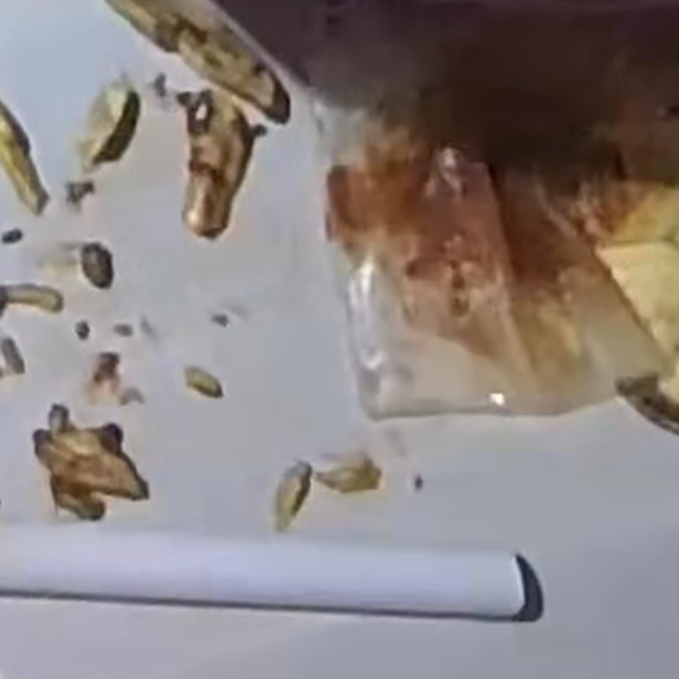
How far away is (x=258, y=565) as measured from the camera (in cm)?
52.4

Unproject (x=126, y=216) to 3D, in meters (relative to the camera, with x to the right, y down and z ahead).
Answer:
(-0.078, -0.045, 0.534)

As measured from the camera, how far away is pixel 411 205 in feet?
1.766

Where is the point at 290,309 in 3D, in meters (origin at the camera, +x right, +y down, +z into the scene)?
(-0.018, -0.011, 0.537)

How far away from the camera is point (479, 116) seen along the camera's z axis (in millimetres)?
542

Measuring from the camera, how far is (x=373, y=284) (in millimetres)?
540

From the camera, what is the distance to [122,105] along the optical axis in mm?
538

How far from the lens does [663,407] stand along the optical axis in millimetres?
558

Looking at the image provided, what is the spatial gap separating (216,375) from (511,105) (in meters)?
0.144

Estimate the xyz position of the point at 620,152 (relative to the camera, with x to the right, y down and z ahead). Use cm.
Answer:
(10.3, -6.8, 55.7)

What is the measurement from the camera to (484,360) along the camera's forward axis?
0.542 metres

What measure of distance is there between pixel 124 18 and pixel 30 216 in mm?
81

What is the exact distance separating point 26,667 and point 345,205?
0.203 meters

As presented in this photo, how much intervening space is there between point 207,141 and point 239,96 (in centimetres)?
2.0

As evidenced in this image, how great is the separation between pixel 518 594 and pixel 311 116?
189 mm

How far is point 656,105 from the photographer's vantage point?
0.561 metres

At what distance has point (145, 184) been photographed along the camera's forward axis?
21.18 inches

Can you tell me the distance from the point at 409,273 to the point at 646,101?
110 millimetres
